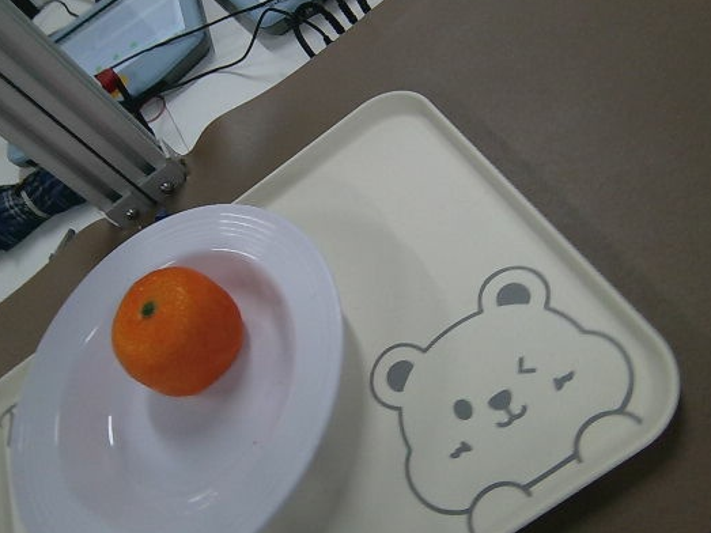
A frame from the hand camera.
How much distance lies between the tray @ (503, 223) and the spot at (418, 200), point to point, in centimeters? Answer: 5.6 cm
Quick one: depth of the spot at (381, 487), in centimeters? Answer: 30.2 cm
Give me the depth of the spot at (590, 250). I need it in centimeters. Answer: 31.7 cm
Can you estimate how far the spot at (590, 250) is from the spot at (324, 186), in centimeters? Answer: 17.3 cm
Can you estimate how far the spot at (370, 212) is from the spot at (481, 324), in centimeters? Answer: 10.5 cm
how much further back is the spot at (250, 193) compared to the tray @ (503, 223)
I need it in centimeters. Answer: 7.9 cm
